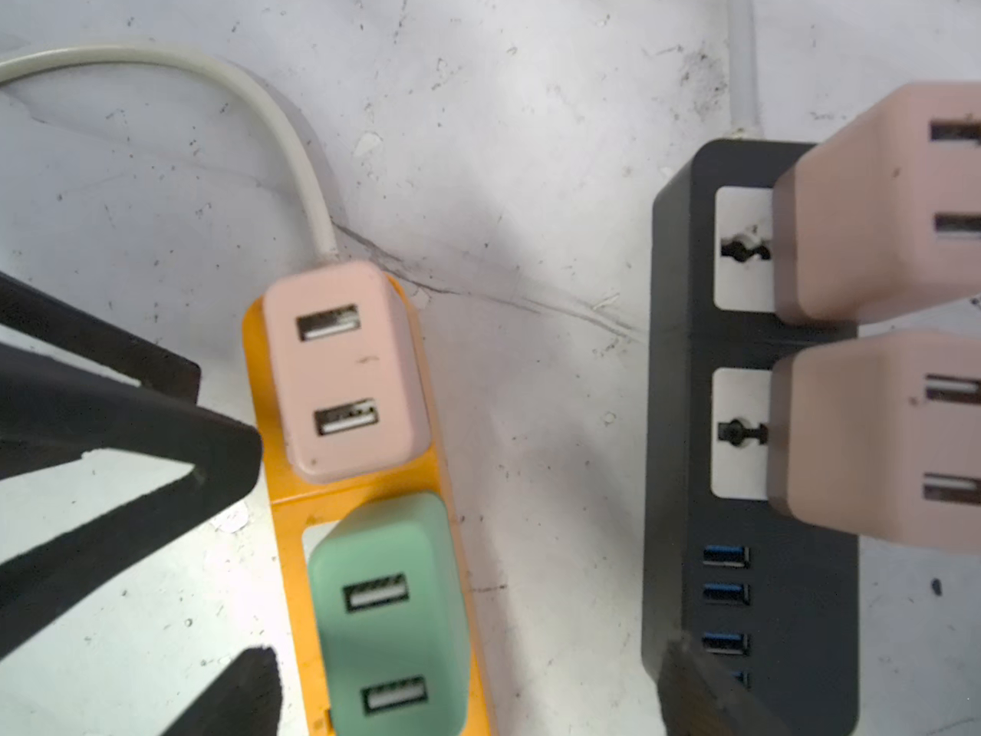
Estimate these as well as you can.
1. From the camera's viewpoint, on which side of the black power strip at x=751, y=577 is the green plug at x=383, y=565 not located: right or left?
Right
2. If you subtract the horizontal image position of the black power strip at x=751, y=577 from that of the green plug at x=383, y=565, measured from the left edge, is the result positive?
No
